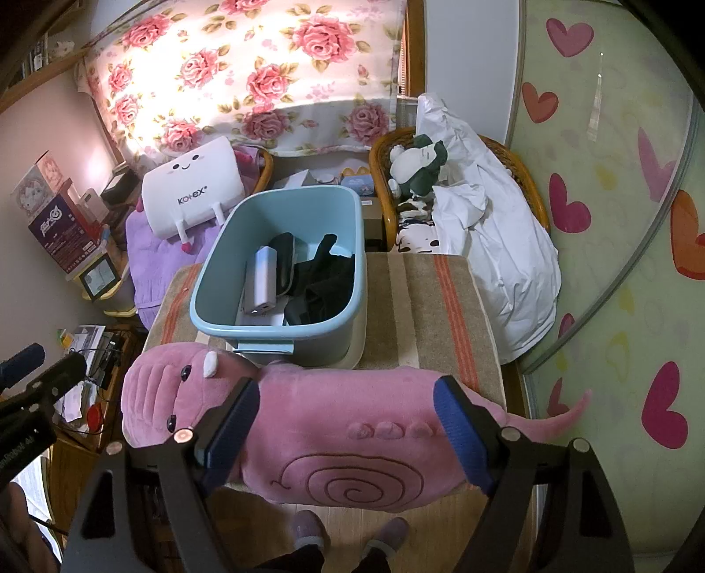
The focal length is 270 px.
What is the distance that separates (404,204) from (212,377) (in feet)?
2.29

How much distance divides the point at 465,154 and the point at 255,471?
1060 millimetres

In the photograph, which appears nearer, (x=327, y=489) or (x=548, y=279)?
(x=327, y=489)

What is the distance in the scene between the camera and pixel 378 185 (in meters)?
0.78

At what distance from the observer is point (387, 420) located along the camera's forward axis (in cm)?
25.0

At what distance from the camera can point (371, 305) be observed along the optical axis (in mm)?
522

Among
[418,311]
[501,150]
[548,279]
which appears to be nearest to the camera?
[418,311]

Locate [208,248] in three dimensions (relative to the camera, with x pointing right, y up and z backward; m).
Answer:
(-0.462, 0.190, -0.802)

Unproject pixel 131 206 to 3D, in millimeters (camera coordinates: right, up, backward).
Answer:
(-1037, 478, -920)

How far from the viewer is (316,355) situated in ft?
1.33

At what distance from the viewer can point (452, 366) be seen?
1.423 feet

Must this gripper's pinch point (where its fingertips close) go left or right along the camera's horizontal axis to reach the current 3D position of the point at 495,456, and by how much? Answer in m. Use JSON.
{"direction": "right", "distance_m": 0.045}

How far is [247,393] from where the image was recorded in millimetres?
102

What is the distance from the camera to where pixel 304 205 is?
542mm

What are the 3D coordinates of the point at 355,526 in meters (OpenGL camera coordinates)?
(0.030, -0.863, -0.802)

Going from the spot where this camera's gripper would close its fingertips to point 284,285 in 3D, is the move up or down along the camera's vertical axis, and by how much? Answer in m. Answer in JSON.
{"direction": "up", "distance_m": 0.076}

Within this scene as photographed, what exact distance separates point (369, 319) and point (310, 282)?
0.431 feet

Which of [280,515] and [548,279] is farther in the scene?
[280,515]

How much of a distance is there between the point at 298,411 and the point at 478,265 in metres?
0.62

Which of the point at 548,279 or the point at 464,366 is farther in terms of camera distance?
the point at 548,279

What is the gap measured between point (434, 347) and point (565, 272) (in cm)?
62.3

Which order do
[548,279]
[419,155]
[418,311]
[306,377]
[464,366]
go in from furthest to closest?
1. [419,155]
2. [548,279]
3. [418,311]
4. [464,366]
5. [306,377]

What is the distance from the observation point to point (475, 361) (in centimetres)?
43.3

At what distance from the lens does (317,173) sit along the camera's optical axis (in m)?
1.08

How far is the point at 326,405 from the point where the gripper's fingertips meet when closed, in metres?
0.16

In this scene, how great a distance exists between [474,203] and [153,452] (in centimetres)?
87.7

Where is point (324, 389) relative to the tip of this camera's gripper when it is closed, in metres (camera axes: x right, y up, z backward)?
(-0.027, -0.055, -0.158)
